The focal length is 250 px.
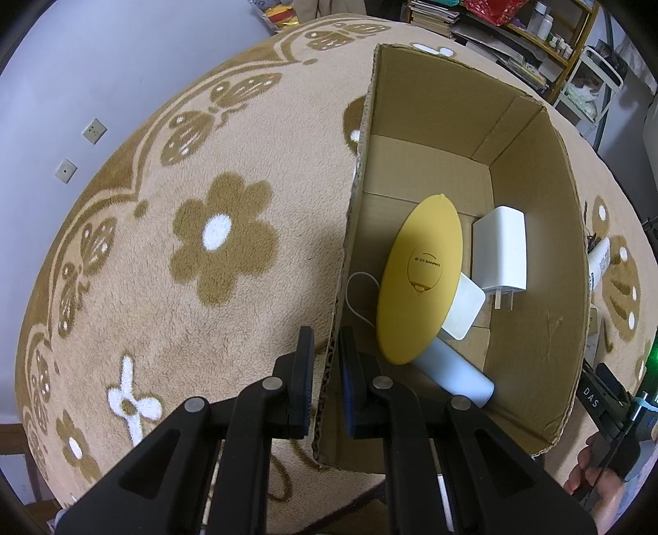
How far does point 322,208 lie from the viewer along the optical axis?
20.7 cm

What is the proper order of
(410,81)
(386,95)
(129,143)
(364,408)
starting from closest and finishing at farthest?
1. (364,408)
2. (410,81)
3. (386,95)
4. (129,143)

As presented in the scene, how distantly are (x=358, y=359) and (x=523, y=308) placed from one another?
0.140 meters

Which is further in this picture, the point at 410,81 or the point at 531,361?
the point at 410,81

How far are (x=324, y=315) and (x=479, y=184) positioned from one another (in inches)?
7.43

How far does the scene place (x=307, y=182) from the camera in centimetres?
21.4

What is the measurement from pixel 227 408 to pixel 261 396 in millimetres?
13

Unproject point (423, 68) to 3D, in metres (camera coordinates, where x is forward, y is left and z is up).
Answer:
(0.128, -0.069, 0.141)

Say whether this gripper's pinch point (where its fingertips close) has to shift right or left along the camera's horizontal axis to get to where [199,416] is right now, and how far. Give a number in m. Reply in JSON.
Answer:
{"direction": "left", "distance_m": 0.037}

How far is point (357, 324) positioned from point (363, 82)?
0.279 metres

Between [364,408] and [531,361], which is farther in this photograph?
[531,361]

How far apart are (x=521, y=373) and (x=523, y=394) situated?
1.6 centimetres

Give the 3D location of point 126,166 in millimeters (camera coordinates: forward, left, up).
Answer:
(257, 285, 146)

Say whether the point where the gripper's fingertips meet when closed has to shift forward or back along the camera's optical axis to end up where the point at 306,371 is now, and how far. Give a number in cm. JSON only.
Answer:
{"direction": "back", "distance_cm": 4.5}

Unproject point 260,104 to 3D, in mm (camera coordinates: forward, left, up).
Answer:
(249, 78, 195)

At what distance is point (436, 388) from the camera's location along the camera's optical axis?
16.3 centimetres

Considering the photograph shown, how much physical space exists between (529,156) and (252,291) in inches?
9.80

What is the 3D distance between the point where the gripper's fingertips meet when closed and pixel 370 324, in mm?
59

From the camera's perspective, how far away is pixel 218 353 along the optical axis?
0.183 metres

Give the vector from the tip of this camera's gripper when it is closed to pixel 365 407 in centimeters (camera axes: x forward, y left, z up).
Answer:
(-6.2, -1.3, -0.8)

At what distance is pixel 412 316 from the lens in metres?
0.153

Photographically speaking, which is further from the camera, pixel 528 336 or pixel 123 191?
pixel 123 191

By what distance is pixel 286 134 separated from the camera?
231mm

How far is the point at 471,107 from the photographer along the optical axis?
0.148 metres

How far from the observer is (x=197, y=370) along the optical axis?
0.181 m

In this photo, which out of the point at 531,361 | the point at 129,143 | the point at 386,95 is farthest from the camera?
the point at 129,143

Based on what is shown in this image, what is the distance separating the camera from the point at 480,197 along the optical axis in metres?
0.199
